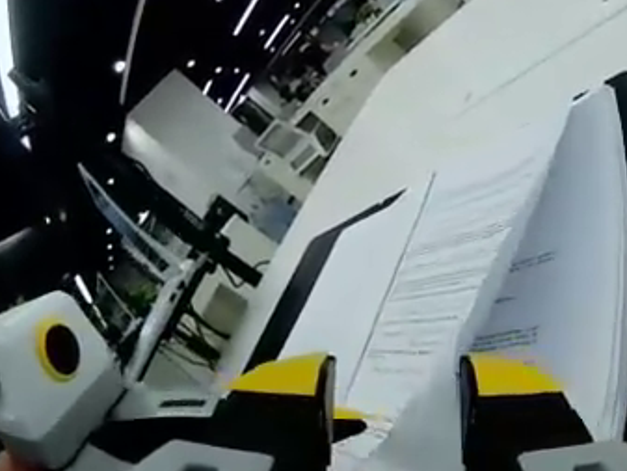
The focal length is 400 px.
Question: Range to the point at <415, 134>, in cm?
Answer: Looks like 50.2 centimetres.

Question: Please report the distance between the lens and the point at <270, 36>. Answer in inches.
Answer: 206.0 inches.

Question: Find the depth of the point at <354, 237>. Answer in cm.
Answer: 45.6 centimetres.

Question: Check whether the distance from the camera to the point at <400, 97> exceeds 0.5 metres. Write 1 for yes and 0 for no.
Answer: 1

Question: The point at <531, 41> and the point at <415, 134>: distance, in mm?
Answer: Just about 198 millimetres.

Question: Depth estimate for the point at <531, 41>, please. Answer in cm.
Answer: The camera is 36.5 centimetres from the point at <531, 41>.

